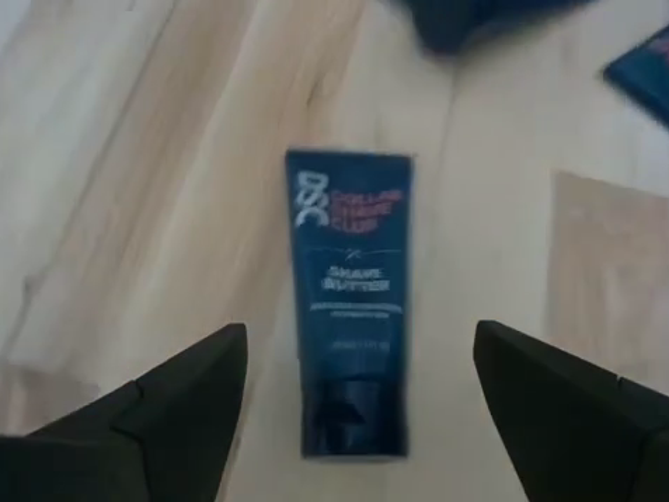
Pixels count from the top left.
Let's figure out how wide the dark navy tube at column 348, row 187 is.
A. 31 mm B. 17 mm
A
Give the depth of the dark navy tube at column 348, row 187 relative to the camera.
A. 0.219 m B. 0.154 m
B
